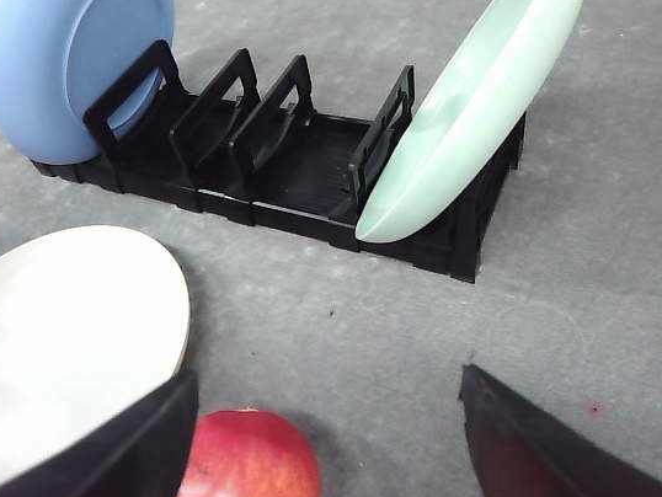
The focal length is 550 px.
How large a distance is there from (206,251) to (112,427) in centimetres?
32.2

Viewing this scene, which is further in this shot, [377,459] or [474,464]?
[377,459]

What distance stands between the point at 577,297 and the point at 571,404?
0.068 meters

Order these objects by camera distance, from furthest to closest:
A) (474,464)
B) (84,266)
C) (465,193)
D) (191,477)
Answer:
(84,266) > (465,193) > (191,477) > (474,464)

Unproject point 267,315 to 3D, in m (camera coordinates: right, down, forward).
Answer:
(-0.042, 0.044, 0.366)

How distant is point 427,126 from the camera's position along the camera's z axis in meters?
0.369

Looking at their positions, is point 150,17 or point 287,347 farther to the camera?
point 150,17

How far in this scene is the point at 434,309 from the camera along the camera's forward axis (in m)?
0.344

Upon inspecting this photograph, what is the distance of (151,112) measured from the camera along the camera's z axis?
48.7cm

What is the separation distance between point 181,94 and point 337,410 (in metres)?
0.336

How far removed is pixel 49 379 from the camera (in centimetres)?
36.5

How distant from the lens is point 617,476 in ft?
0.261

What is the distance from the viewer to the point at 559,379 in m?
0.303

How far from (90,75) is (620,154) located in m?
0.381

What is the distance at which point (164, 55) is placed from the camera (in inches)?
18.76

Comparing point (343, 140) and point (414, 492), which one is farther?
point (343, 140)

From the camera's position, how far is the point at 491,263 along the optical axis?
35.7cm

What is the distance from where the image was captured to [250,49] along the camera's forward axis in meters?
0.575

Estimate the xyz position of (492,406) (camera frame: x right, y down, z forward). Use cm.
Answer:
(3.0, 2.9, 10.3)

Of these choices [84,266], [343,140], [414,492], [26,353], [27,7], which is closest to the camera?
[414,492]

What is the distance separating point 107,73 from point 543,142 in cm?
33.0

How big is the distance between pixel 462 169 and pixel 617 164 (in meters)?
0.197

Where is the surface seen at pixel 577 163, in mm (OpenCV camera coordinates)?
(174, -60, 396)
